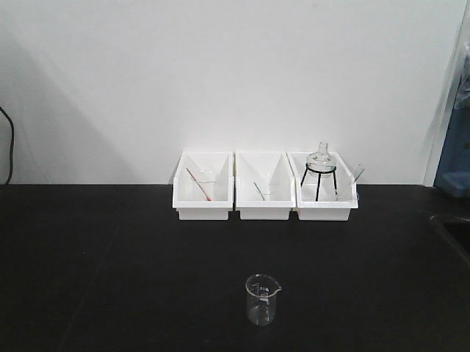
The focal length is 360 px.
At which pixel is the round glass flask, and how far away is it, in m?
(322, 164), 0.967 m
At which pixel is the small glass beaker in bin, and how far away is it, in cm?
(206, 177), 111.4 cm
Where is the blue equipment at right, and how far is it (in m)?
(452, 176), 1.093 m
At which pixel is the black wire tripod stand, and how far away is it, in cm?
(333, 171), 104.5 cm
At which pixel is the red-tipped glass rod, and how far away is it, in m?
(207, 196), 1.063 m
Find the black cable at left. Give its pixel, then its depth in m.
(1, 109), 1.034 m
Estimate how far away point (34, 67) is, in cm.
100.5
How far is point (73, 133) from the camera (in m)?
1.09
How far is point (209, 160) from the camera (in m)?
1.10
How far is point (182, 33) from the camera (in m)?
0.97
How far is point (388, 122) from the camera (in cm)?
108.0
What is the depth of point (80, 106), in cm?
105.8
